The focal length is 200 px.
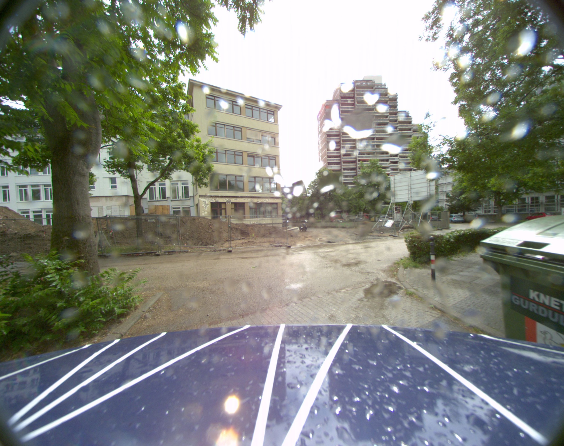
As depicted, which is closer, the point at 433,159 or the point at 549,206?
the point at 433,159

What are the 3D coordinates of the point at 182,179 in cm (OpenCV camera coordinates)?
(-1667, -749, 3275)

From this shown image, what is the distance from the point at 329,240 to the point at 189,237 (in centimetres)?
1020

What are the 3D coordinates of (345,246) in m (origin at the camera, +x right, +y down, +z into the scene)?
(3.58, 1.20, 11.28)

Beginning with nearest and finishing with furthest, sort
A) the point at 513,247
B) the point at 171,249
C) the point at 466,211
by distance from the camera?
1. the point at 513,247
2. the point at 171,249
3. the point at 466,211

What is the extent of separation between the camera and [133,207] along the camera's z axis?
1088cm

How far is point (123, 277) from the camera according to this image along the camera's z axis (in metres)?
6.51

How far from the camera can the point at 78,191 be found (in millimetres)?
3328

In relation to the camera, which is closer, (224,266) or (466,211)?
(224,266)

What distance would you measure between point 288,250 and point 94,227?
16870 mm

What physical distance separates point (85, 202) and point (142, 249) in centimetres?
2874

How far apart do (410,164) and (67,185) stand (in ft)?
35.4

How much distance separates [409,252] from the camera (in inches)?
248

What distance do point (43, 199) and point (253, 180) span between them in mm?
31849

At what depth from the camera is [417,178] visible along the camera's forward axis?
23.4 m

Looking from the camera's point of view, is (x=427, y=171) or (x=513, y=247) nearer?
(x=513, y=247)

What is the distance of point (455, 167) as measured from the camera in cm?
747

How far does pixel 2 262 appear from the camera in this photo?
9198 mm

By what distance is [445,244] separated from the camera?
6.96m

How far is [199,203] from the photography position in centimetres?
2870

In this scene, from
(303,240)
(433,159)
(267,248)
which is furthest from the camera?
(303,240)

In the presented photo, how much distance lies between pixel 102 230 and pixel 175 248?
9718mm

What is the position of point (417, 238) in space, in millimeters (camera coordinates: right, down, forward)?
(4194, 401, 6169)
